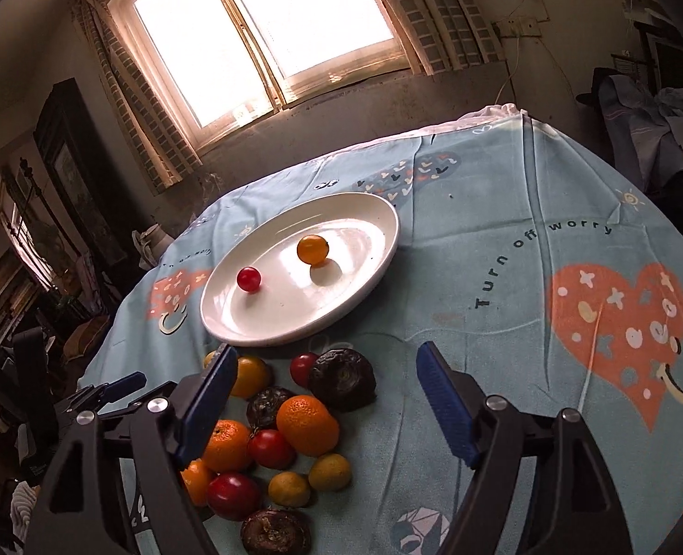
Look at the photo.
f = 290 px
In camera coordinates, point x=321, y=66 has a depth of 867 millimetres.
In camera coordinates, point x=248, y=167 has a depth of 1176 millimetres.
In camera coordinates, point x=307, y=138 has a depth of 1068 millimetres.
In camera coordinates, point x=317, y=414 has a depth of 165 millimetres.
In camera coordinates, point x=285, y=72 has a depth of 892 millimetres.
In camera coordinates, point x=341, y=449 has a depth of 167 millimetres.
